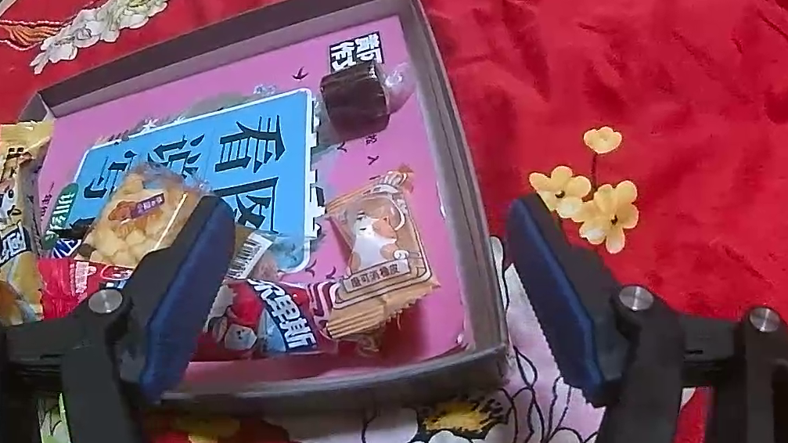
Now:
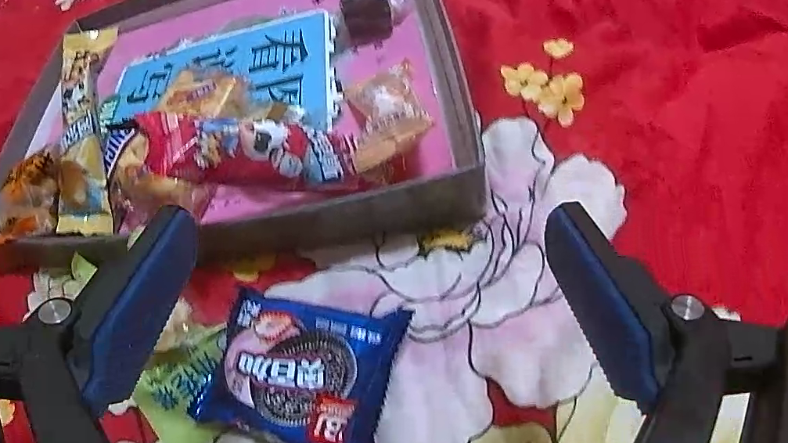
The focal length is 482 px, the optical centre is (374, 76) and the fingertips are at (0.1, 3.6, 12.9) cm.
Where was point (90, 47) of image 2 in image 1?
[24, 143]
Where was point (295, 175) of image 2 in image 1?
[247, 348]
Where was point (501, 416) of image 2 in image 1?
out of view
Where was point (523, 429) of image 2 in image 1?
out of view
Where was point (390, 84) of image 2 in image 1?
[379, 212]
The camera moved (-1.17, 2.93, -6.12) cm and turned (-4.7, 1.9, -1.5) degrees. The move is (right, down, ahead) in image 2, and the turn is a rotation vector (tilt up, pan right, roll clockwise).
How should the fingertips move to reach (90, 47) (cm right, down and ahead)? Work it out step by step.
Match in image 1: (24, 143)
Lens distortion: too large to triangulate
Depth by eye ~ 24.3 cm
Right of the camera ~ -16.4 cm
Down from the camera ~ -1.7 cm
Offset = (right, down, depth) - fingertips = (-16.4, -1.7, 24.3) - (0.1, 3.6, 12.9) = (-16.5, -5.3, 11.4) cm
Between the fingers? no
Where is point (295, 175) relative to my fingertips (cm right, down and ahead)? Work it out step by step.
Match in image 1: (247, 348)
Lens distortion: too large to triangulate
Depth by eye ~ 18.9 cm
Right of the camera ~ -3.2 cm
Down from the camera ~ 4.0 cm
Offset = (right, down, depth) - fingertips = (-3.2, 4.0, 18.9) - (0.1, 3.6, 12.9) = (-3.3, 0.4, 6.0) cm
Between the fingers? no
